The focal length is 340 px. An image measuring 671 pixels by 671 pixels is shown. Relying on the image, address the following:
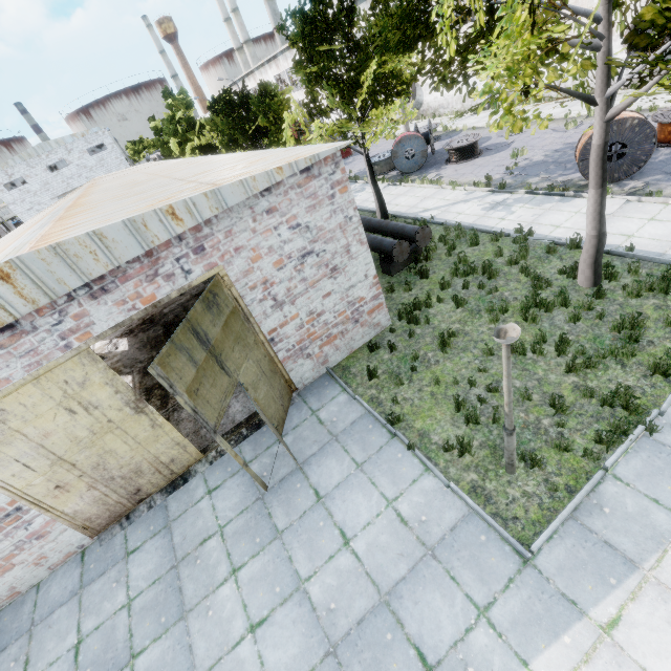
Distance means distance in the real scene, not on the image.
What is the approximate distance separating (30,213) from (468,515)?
241 feet

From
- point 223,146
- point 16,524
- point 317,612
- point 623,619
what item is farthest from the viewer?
point 223,146

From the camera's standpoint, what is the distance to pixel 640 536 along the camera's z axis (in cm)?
475

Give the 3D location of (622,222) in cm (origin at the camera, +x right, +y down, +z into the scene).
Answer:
(865, -340, 1012)

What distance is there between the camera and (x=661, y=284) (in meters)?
7.59

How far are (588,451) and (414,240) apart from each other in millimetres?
7995

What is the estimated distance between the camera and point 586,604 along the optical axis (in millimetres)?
4426

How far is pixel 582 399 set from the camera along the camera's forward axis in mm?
6484

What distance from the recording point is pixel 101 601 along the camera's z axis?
262 inches

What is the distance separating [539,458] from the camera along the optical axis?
5.73 meters

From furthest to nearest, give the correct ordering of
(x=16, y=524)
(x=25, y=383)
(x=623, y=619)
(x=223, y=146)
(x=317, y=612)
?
(x=223, y=146) → (x=16, y=524) → (x=25, y=383) → (x=317, y=612) → (x=623, y=619)

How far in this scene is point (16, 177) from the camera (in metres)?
51.2

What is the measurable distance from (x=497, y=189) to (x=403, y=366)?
10472 mm

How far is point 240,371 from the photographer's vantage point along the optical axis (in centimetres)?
702

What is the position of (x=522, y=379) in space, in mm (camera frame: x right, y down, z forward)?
(4051, 942, 7262)

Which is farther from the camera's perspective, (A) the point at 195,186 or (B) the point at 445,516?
(A) the point at 195,186

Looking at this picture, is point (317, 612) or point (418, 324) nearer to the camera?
point (317, 612)

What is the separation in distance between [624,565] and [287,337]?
7119 millimetres

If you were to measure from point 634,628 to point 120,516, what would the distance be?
955cm

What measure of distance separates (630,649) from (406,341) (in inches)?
261

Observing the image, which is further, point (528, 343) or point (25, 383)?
point (528, 343)

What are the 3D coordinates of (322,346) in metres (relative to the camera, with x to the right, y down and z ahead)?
(-0.36, 0.30, 9.10)

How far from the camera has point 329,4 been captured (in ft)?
35.6
